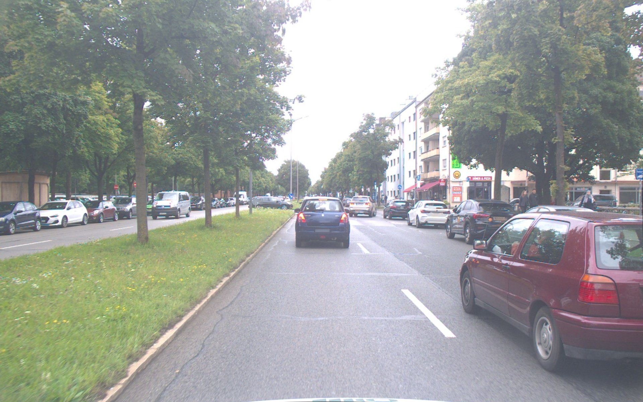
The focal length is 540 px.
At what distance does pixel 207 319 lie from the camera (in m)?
6.65

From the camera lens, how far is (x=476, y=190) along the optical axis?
65.4 m

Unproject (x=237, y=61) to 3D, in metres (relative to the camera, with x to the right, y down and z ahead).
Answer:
(-1.89, -2.74, 11.41)

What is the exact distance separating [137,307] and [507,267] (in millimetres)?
4119

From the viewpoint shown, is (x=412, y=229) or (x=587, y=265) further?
(x=412, y=229)

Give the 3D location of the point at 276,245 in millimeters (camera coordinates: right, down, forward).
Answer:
(-1632, 1444, 17387)

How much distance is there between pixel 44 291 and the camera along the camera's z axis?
699 centimetres

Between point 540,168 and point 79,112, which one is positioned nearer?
point 79,112

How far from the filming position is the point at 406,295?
8.63 metres

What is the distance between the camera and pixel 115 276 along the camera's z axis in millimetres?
7801

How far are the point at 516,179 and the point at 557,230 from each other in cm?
6386

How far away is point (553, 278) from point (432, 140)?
241 ft

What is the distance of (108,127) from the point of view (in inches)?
1647

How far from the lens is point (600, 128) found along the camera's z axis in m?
30.9

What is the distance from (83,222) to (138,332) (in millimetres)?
29895

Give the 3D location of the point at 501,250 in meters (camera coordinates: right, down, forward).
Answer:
(2.05, 0.59, 6.35)

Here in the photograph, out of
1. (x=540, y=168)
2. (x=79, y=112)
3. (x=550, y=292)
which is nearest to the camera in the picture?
(x=550, y=292)

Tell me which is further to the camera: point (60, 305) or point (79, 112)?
point (79, 112)

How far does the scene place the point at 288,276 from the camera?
10.4 metres

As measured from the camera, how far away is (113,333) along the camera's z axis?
498cm

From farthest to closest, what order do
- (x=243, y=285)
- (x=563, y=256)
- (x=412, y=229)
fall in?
(x=412, y=229) → (x=243, y=285) → (x=563, y=256)

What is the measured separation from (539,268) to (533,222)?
74cm

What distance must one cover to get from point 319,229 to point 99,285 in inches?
346
